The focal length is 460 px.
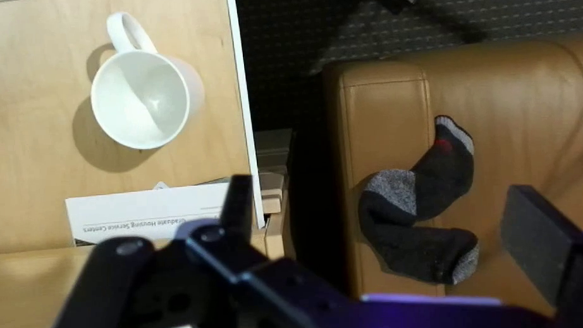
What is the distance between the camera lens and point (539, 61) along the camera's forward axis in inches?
27.81

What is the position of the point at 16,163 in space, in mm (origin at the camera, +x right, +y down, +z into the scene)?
(-330, -1, 566)

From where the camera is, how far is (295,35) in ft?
3.901

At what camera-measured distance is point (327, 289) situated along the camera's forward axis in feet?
0.298

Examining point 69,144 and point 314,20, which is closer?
point 69,144

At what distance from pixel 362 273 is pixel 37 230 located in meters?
0.405

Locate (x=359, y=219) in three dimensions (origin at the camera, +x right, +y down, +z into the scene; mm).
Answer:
(80, 65, 547)

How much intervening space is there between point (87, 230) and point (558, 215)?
1.830 feet

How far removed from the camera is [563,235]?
127 mm

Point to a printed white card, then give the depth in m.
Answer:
(140, 212), 0.571 m

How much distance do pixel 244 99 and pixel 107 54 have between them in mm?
164

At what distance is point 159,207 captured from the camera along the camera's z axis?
56.8cm

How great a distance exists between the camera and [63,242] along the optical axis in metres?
0.588

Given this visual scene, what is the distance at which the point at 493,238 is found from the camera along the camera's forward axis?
2.484 feet

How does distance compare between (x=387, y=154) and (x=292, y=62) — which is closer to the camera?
(x=387, y=154)

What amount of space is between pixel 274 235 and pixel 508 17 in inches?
37.42

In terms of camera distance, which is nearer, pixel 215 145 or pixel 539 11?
pixel 215 145

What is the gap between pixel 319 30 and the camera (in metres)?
1.183
